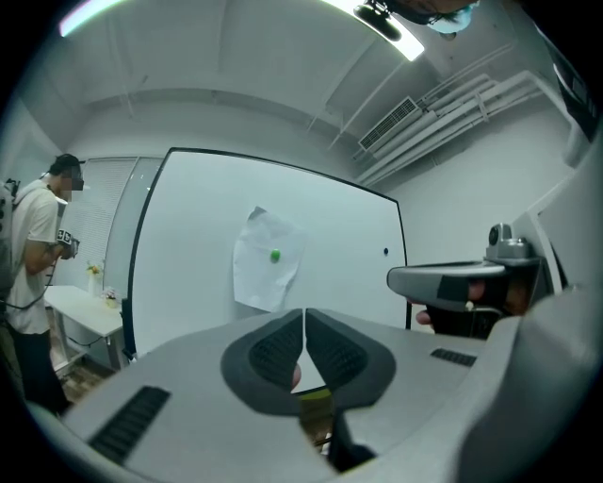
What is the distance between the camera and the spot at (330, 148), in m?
1.949 m.
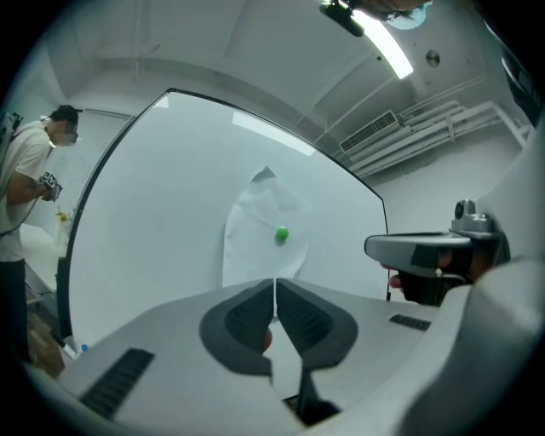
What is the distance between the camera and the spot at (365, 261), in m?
0.427 m.
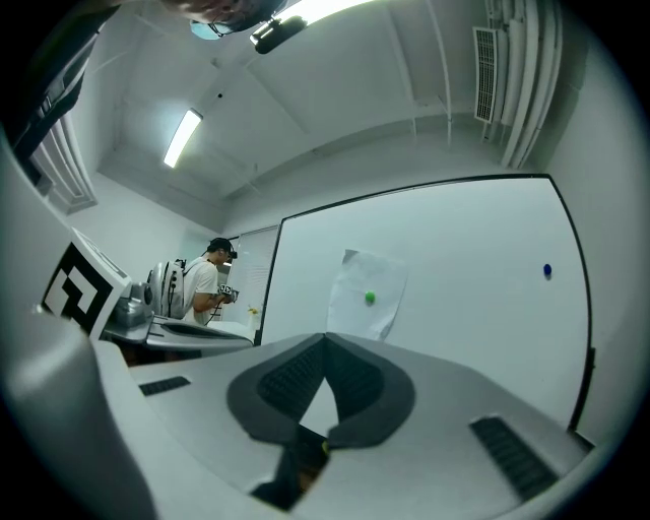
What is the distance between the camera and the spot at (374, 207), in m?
0.506 m.
